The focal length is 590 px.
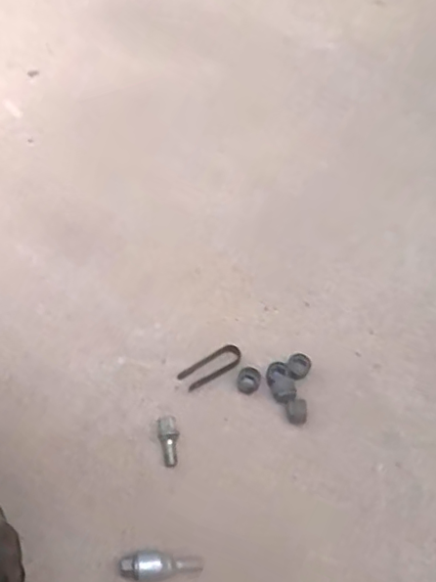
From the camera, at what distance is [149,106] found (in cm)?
94.9

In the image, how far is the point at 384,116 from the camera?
1.026m

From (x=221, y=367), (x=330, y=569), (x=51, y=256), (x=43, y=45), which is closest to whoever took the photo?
(x=330, y=569)

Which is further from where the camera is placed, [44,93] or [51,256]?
[44,93]

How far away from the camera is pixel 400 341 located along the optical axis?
0.717 meters

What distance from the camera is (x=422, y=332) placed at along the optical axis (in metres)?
0.725

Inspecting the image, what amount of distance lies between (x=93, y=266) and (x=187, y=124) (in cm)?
30.8

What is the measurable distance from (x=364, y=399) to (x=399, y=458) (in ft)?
0.245

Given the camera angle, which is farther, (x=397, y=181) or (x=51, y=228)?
(x=397, y=181)

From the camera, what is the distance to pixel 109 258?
0.747 m

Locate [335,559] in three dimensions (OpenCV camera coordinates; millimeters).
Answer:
(113, 263, 562)

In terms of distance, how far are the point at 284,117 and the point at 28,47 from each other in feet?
1.464

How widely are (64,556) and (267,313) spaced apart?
361 mm

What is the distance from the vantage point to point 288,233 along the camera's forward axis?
0.809 meters

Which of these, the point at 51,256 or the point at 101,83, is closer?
the point at 51,256

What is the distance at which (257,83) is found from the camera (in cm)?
100.3

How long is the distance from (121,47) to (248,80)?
0.732 ft

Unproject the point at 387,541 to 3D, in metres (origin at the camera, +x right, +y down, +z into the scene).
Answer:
(0.165, 0.248, 0.576)

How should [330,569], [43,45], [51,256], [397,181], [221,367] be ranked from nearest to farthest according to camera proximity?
[330,569] → [221,367] → [51,256] → [397,181] → [43,45]

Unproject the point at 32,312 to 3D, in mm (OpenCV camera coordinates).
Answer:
(-230, 28, 706)

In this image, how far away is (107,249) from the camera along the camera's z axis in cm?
75.2

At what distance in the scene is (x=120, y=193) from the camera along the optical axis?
0.820 meters

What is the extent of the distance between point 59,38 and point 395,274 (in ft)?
2.244
